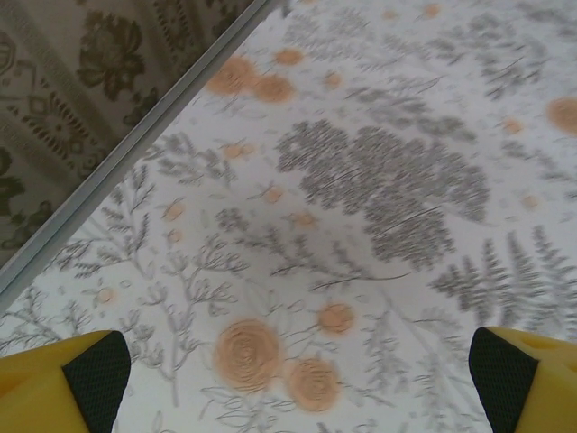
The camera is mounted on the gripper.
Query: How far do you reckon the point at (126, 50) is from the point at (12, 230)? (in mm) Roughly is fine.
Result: 167 millimetres
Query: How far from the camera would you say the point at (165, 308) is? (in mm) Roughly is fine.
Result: 217 millimetres
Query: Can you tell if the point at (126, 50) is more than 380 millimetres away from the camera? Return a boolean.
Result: False
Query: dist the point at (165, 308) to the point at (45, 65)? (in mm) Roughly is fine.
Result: 180 millimetres
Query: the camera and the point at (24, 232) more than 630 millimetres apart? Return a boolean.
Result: False
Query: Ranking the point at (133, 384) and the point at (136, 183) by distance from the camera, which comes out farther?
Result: The point at (136, 183)
